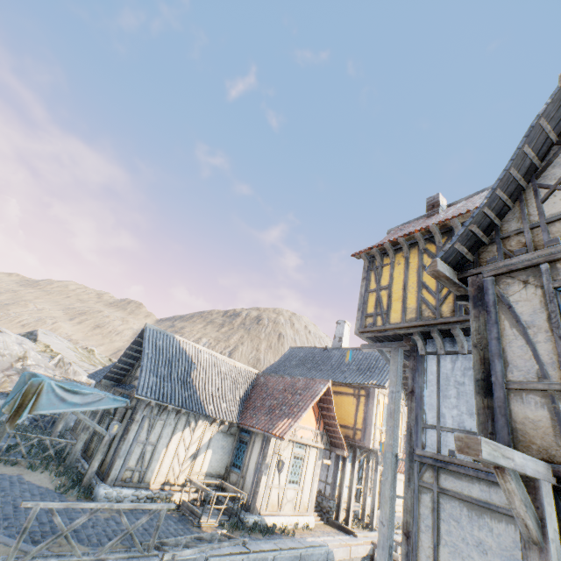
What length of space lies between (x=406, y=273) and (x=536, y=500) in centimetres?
625

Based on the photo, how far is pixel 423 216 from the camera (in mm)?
11930

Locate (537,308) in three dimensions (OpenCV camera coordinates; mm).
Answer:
(3798, 408, 4141)

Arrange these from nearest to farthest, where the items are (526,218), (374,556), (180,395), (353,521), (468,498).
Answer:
(526,218), (468,498), (180,395), (374,556), (353,521)

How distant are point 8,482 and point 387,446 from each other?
11.9 metres

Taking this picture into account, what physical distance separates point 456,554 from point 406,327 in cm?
463

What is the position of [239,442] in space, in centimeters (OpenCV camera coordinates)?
(-197, 782, 1355)

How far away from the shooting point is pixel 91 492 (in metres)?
9.84

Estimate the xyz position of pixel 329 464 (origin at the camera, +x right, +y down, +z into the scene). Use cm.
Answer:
(280, 1057, 1614)

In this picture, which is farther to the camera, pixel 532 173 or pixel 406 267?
pixel 406 267

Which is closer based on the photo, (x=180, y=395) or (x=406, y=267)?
(x=406, y=267)

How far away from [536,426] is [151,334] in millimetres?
13725

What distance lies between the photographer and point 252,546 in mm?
9141

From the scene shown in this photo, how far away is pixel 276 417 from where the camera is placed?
42.9 feet

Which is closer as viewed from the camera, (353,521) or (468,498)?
(468,498)

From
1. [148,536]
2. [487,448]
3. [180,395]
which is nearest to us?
[487,448]

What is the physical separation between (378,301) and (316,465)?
10.3m

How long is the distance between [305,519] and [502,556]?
10.7 meters

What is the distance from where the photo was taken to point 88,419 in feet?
34.0

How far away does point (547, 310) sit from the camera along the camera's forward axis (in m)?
4.03

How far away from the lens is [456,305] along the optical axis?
22.8ft

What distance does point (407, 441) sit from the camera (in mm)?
7164

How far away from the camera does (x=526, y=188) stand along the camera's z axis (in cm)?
511
